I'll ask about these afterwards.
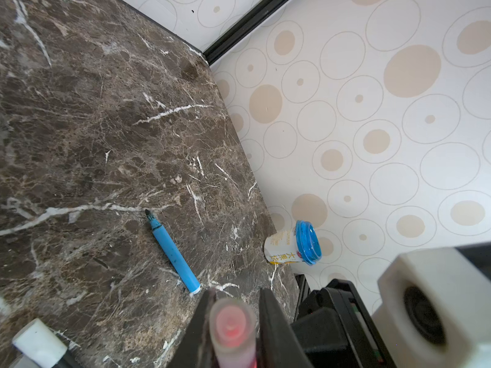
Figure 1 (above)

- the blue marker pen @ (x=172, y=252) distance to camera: 26 cm
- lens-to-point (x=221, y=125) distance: 53 cm
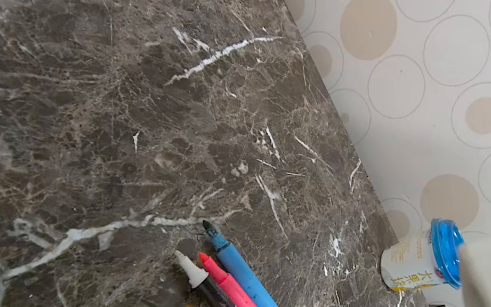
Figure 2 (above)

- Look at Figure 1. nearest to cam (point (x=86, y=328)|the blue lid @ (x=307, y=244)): point (x=86, y=328)
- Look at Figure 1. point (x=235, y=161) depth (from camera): 53 cm
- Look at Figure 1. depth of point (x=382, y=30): 50 cm
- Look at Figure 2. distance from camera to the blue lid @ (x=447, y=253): 42 cm
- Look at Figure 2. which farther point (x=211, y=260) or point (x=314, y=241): point (x=314, y=241)
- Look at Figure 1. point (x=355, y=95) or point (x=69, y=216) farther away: point (x=355, y=95)
